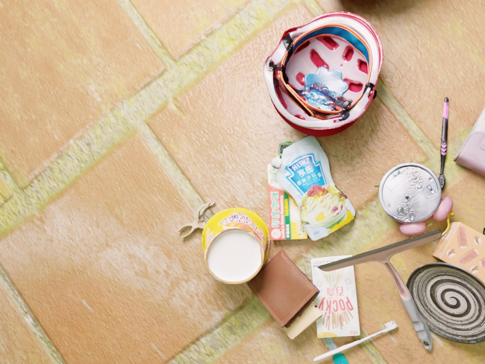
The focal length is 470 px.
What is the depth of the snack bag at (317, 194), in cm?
92.8
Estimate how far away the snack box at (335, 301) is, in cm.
93.5
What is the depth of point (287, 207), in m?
0.945
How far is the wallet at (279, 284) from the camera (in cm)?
92.2
